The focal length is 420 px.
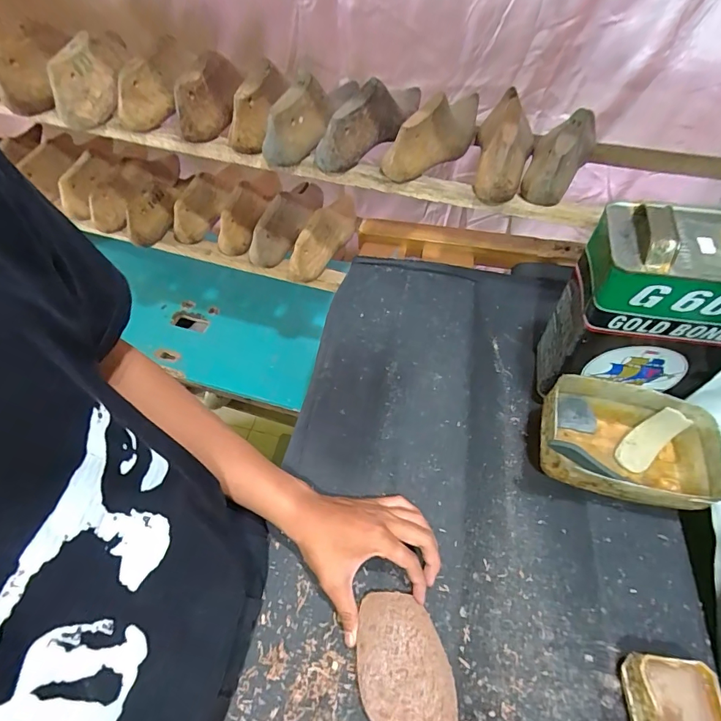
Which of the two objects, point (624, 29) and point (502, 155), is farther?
point (624, 29)

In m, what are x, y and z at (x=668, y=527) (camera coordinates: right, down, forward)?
(0.341, 0.185, 0.468)

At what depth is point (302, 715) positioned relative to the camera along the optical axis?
378 mm

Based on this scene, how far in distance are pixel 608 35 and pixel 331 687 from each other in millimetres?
1093

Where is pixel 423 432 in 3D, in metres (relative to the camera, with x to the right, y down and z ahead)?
(0.080, 0.091, 0.538)

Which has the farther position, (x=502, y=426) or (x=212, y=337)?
(x=212, y=337)

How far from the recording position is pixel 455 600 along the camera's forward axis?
43.4cm

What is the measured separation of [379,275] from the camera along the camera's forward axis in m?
0.70

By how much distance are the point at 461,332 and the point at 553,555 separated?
1.041 feet

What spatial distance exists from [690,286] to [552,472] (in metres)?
0.23

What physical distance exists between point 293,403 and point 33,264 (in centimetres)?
66.5

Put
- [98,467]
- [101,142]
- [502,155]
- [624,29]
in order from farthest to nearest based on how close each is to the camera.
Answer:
1. [101,142]
2. [624,29]
3. [502,155]
4. [98,467]

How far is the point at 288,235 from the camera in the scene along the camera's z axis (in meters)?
0.75

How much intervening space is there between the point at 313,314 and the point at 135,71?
0.56m

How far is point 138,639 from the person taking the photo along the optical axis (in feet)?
0.80

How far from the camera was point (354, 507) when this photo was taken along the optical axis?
1.451 feet

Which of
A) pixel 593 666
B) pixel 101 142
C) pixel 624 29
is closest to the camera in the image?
pixel 593 666

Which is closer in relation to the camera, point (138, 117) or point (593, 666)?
point (593, 666)

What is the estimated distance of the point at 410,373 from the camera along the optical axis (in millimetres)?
595

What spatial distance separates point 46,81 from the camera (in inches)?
22.51

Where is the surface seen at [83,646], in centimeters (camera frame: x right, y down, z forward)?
(-13.9, 14.4, 21.3)

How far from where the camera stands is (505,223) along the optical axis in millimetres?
1048

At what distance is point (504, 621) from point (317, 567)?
0.21m
